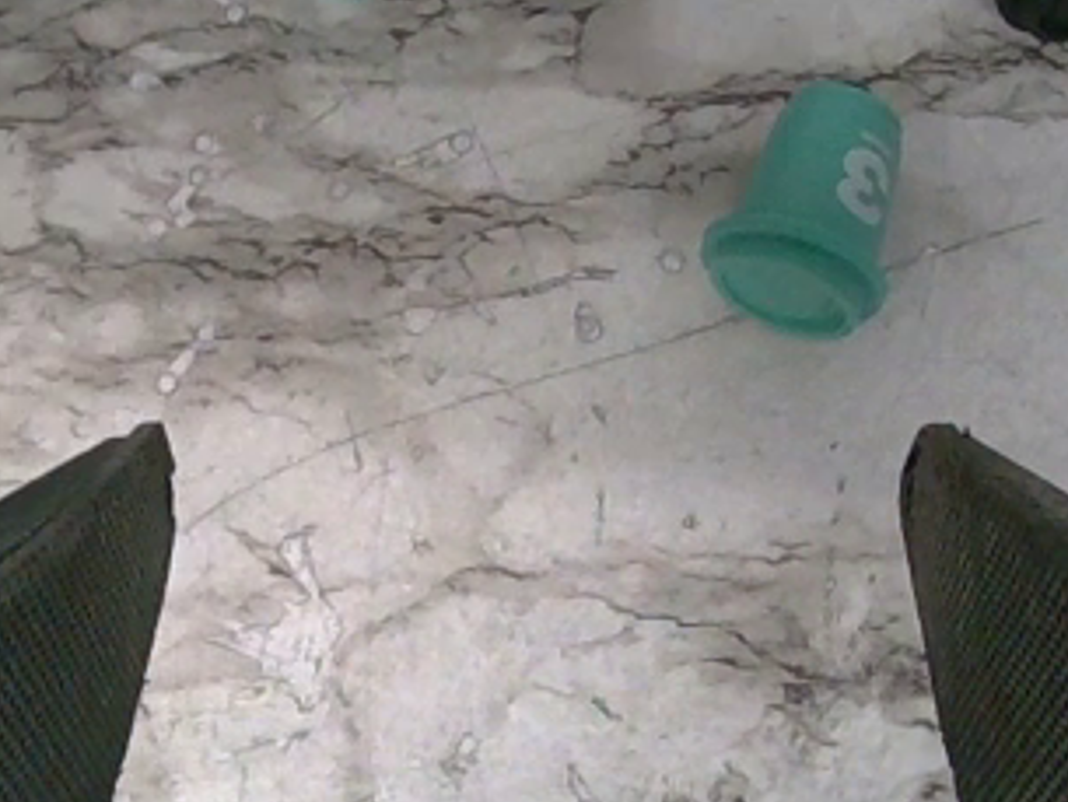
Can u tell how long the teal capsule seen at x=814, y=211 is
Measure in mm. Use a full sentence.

End to end, the teal capsule seen at x=814, y=211 spans about 48mm.

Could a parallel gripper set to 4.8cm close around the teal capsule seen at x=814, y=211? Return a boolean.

True

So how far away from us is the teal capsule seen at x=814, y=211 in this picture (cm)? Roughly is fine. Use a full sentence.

The teal capsule seen at x=814, y=211 has a depth from the camera of 26cm.

